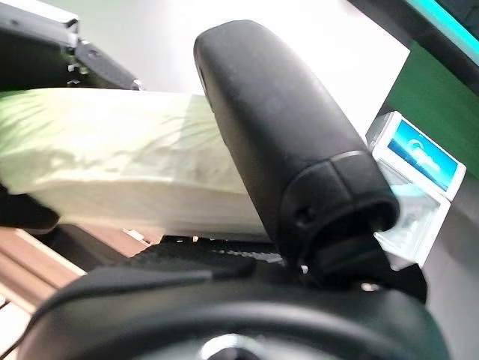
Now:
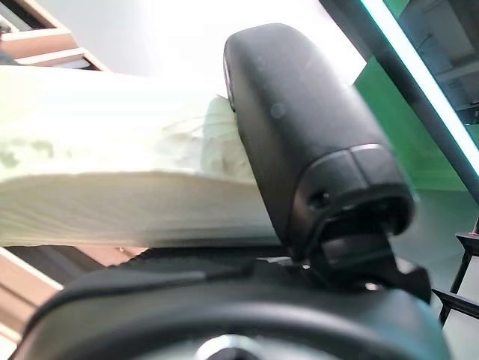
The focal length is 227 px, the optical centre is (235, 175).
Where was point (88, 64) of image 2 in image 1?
hidden
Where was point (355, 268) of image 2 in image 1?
on the gripper
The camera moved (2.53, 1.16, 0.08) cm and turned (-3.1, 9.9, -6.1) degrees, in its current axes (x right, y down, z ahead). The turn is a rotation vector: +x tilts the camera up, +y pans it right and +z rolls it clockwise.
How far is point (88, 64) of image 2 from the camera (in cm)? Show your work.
In image 1: hidden, so can't triangulate
Estimated depth ≈ 70.4 cm
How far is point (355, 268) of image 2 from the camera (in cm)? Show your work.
In image 1: it moves with the camera, so can't triangulate
Estimated depth ≈ 5.6 cm
